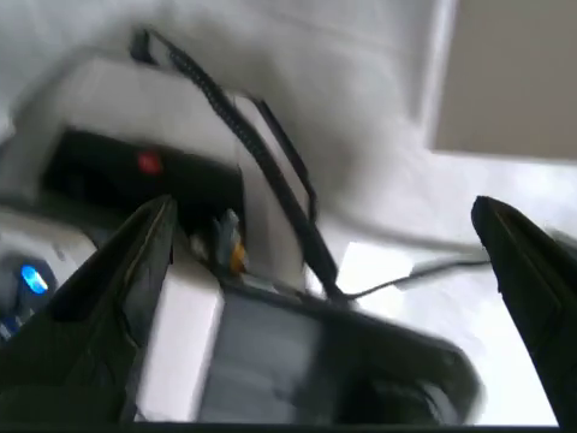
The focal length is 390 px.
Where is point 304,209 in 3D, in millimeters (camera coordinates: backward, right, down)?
(-537, 22, -10)

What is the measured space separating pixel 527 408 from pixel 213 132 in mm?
830

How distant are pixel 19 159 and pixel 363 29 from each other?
585 millimetres

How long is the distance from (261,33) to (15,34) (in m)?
0.487

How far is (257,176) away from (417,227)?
387 millimetres

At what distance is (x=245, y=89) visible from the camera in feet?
2.419

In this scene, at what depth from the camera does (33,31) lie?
30.16 inches

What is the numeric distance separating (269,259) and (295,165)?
0.439 feet

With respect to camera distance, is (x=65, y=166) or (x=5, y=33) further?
(x=5, y=33)

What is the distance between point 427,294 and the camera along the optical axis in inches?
30.58

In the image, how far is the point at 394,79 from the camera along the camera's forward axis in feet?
2.313

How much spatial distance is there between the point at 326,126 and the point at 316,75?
9.5 centimetres

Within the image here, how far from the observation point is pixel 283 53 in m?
0.718

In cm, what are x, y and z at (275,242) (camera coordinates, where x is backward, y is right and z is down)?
(-53.1, -1.7, 3.4)

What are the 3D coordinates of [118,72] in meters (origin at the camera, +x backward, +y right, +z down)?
(-0.502, -0.216, -0.183)

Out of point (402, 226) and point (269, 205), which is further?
point (402, 226)

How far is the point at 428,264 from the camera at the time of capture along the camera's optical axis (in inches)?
30.13

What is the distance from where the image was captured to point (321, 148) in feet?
2.448

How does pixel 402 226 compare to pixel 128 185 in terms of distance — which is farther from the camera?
pixel 402 226

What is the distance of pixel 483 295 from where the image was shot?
0.763m

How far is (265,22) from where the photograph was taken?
712mm
